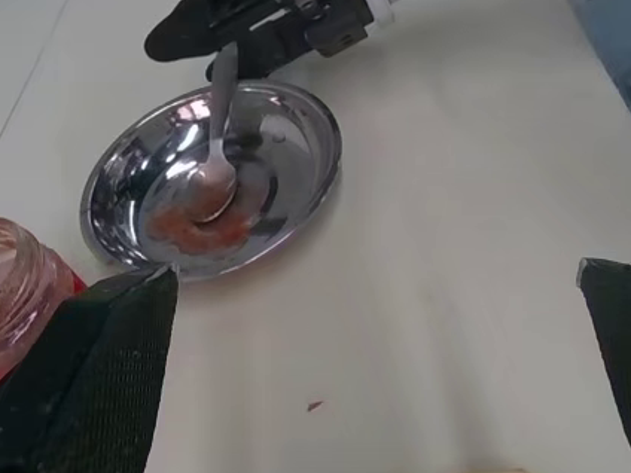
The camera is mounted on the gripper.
Looking at this photo, is the spoon @ (x=215, y=164) farther from the camera than the point at (x=526, y=277)?
Options: Yes | No
Answer: Yes
Estimate, in the real 3D scene, the distance from the spoon @ (x=215, y=164) to the point at (x=195, y=110).
Options: 3.6 cm | 6.9 cm | 1.9 cm | 13.2 cm
Answer: 3.6 cm
In this picture, how far from the camera is the point at (x=63, y=168)?
Options: 37.2 cm | 54.3 cm
Answer: 37.2 cm
How far off is the point at (x=396, y=88) from whoever took this picture?
Options: 57.3 cm | 34.0 cm | 96.6 cm
Answer: 34.0 cm
Quick check: how far is the point at (x=526, y=277) from the point at (x=539, y=216)?
Options: 0.9 cm | 3.4 cm | 0.4 cm | 1.7 cm
Answer: 3.4 cm
depth from camera for the point at (x=195, y=110)
Options: 34.2 cm | 7.4 cm | 3.5 cm | 15.9 cm
Answer: 34.2 cm
